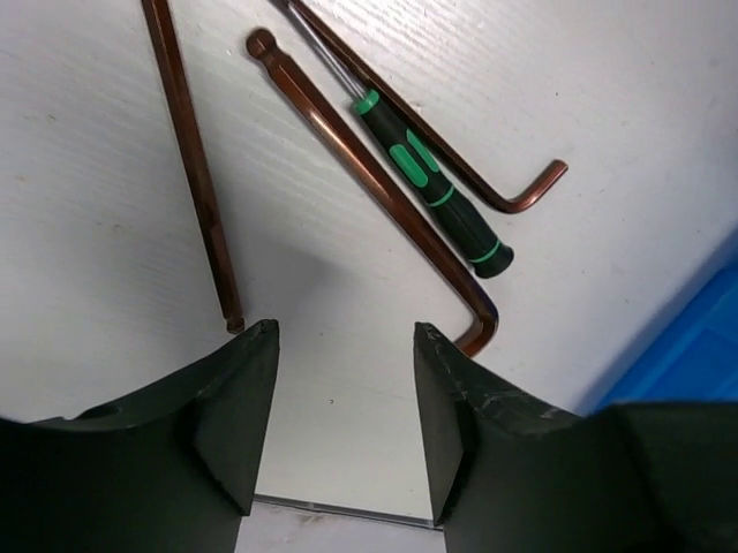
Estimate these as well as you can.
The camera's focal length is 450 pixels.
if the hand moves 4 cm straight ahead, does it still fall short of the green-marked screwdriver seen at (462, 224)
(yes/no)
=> Yes.
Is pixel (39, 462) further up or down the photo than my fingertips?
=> In the photo, pixel (39, 462) appears further down.
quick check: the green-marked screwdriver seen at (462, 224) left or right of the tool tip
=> The green-marked screwdriver seen at (462, 224) is positioned to the gripper's right.
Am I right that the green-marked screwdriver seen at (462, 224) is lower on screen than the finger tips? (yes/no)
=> No.
